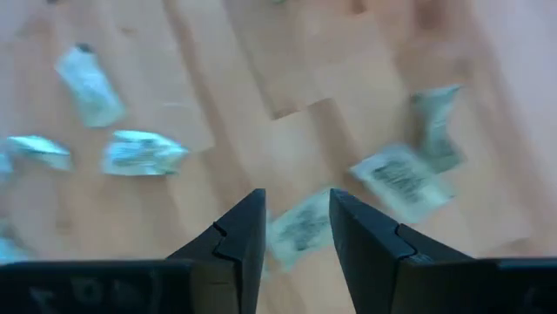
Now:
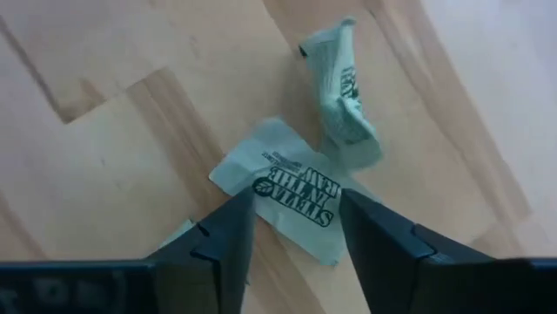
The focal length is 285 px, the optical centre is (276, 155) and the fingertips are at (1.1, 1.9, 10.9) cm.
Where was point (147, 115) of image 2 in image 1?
[317, 124]
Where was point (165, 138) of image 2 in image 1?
[325, 142]
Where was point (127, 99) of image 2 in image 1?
[307, 113]
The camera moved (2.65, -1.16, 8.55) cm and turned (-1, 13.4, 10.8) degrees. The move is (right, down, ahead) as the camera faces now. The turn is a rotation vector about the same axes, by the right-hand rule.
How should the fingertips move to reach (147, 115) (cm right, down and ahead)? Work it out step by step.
In image 1: (317, 124)
Lens distortion: small
Without the rotation = (317, 124) rotated by (1, -13.4, -10.8) degrees = (243, 118)
Parallax in x = 243 - 147 = 96 px
Pixels from centre = 243 - 276 = -33 px
Depth = (focal length × move right - pixels from centre × move ahead) / parallax = (285 × 2.65 - (-33) × 8.55) / 96 = (755.25 - (-282.15)) / 96 = 1037.4 / 96 = 10.8 cm
Right of the camera = (x - centre x) × depth / focal length = (147 - 276) × 10.8 / 285 = -4.9 cm
Down from the camera = (y - centre y) × depth / focal length = (115 - 155) × 10.8 / 285 = -1.5 cm
From the fingertips = (right, down, depth) - fingertips = (-4.9, -1.5, 10.8) - (1.1, 1.9, 10.9) = (-6.0, -3.4, -0.1) cm
If I closed now, would that point be between the fingertips? no
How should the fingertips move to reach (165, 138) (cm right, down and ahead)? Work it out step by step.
In image 1: (325, 142)
Lens distortion: small
Without the rotation = (325, 142) rotated by (1, -13.4, -10.8) degrees = (255, 135)
Parallax in x = 255 - 165 = 90 px
Pixels from centre = 255 - 276 = -21 px
Depth = (focal length × move right - pixels from centre × move ahead) / parallax = (285 × 2.65 - (-21) × 8.55) / 90 = (755.25 - (-179.55)) / 90 = 934.8 / 90 = 10.4 cm
Right of the camera = (x - centre x) × depth / focal length = (165 - 276) × 10.4 / 285 = -4.1 cm
Down from the camera = (y - centre y) × depth / focal length = (138 - 155) × 10.4 / 285 = -0.6 cm
From the fingertips = (right, down, depth) - fingertips = (-4.1, -0.6, 10.4) - (1.1, 1.9, 10.9) = (-5.2, -2.5, -0.5) cm
If I closed now, would that point be between the fingertips? no
